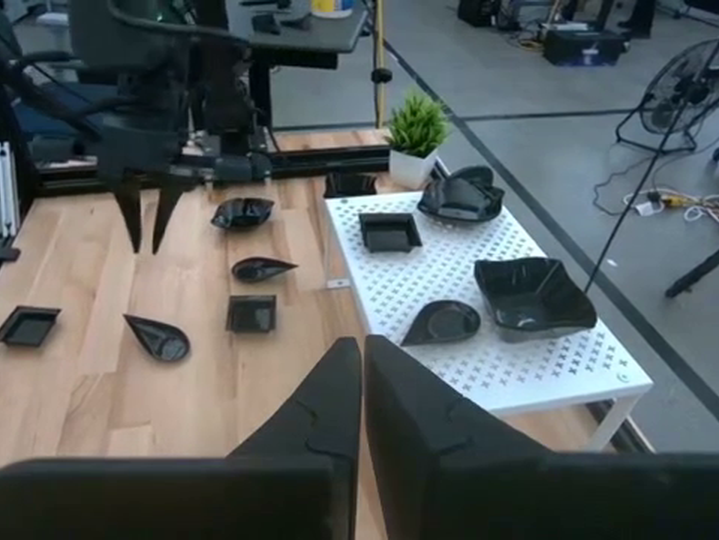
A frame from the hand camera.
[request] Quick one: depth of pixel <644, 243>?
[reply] Roughly 2.43 m from the viewpoint.
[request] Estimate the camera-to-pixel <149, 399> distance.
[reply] It's 0.52 m away.
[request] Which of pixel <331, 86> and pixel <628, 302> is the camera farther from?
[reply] Pixel <331, 86> is further away.
